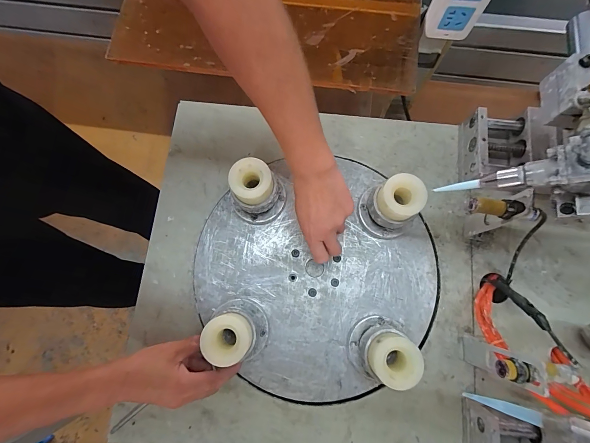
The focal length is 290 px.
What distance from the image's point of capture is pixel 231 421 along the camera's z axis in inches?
14.91

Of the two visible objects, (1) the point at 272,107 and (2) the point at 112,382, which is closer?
(1) the point at 272,107

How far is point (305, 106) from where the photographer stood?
27.8cm

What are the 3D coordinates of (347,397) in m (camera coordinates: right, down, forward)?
(0.070, 0.232, 0.384)

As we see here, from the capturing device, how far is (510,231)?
424 mm

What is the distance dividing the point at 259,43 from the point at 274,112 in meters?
0.064

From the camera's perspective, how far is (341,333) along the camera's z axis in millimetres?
400

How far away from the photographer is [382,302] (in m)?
0.409

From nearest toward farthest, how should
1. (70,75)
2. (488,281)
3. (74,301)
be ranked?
(488,281) → (74,301) → (70,75)

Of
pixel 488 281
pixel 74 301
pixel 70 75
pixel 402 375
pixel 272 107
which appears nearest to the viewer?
pixel 272 107

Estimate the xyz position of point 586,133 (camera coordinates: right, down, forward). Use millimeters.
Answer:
(181, -55, 181)

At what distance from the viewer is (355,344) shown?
0.385 metres

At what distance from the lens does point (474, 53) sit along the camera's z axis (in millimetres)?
504

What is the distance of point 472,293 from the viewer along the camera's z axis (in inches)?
16.10

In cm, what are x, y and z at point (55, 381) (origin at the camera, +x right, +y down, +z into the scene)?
(-24.1, 16.2, 29.3)

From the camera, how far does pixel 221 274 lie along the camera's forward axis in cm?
42.0

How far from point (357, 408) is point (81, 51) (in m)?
2.009

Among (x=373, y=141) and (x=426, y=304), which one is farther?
(x=373, y=141)

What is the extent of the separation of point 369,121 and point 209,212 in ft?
0.962

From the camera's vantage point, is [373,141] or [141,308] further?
[373,141]

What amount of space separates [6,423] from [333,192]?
0.391m

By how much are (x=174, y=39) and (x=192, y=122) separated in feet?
0.403

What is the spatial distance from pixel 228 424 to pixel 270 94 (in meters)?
0.400
